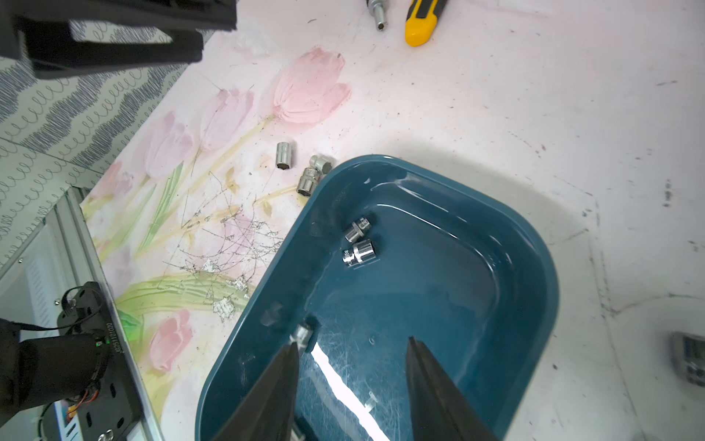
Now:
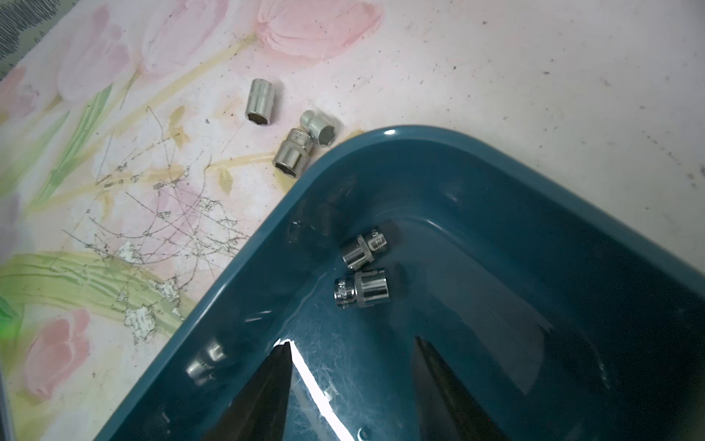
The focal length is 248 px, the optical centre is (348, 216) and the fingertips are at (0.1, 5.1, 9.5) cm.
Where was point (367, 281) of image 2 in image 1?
[360, 248]
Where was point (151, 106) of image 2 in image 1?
[211, 171]
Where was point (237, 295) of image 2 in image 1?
[282, 273]
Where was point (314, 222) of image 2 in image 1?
[325, 220]
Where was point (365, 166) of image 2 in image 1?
[348, 182]
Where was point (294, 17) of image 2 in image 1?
[297, 99]
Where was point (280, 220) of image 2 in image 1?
[300, 224]
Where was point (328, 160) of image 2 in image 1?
[322, 183]
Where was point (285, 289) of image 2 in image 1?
[312, 263]
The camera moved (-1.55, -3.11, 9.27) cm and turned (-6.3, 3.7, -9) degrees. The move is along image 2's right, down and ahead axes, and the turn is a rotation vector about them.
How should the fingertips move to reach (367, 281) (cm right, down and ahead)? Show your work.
Match in image 1: (360, 248)
Lens distortion: small
With the camera's turn undone = (360, 248) rotated by (6.3, -3.7, 9) degrees = (341, 221)
Disparity in y = 221 - 281 = -60 px
Pixels from centre = 221 - 216 = 5 px
Depth = (focal length * move down - pixels from centre * move ahead) / disparity = (248 * (-3.11) - 5 * 9.27) / (-60) = (-771.28 - 46.35) / (-60) = -817.63 / (-60) = 13.6 cm
Right of the camera ~ 1.0 cm
Down from the camera ~ 3.3 cm
Offset = (right, down, depth) - fingertips = (1.0, 3.3, 13.6) - (0.1, 5.1, 9.5) = (0.9, -1.8, 4.1) cm
Between the fingers? no
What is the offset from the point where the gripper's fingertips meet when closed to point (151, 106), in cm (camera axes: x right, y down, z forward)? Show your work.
Match in image 1: (211, 171)
Lens distortion: small
With the camera's turn undone = (211, 171) rotated by (6.3, -3.7, 9) degrees = (196, 116)
Disparity in x = 196 - 151 = 45 px
Pixels from centre = 196 - 348 = -152 px
Depth = (focal length * move right - pixels from centre * move ahead) / disparity = (248 * (-1.55) - (-152) * 9.27) / 45 = (-384.4 - (-1409.04)) / 45 = 1024.64 / 45 = 22.8 cm
Right of the camera ~ -18.2 cm
Down from the camera ~ -9.5 cm
Offset = (right, down, depth) - fingertips = (-18.2, -9.5, 22.8) - (0.1, 5.1, 9.5) = (-18.3, -14.6, 13.3) cm
Between the fingers? no
